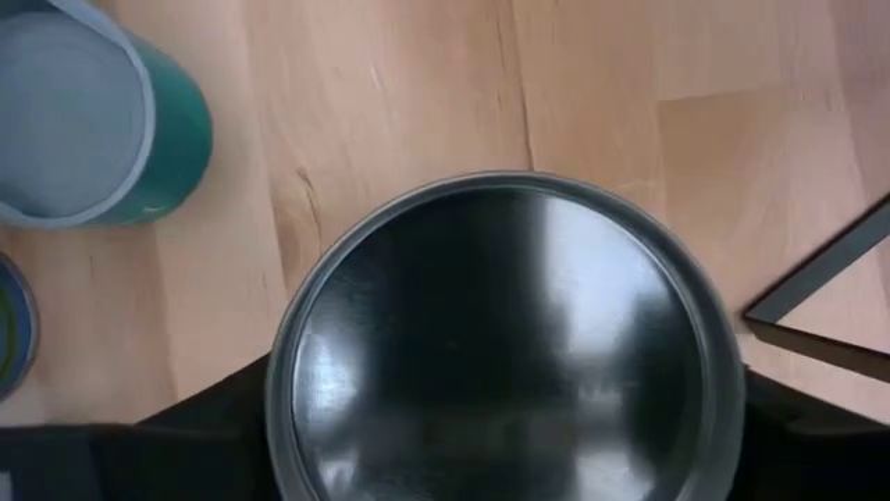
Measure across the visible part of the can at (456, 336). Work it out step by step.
Real size ≈ 6.5 cm
Endpoints: (277, 336), (733, 336)
Size in pixels = 733 − 277 = 456 px
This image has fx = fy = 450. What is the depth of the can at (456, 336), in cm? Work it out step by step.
Distance from the camera = focal length × real size / size in pixels = 450 × 6.5 / 456 = 6.4 cm
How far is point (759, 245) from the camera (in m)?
0.17
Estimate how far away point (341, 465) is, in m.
0.06
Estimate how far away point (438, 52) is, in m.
0.16
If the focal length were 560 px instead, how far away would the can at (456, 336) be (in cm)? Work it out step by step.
Distance from the camera = focal length × real size / size in pixels = 560 × 6.5 / 456 = 8.0 cm
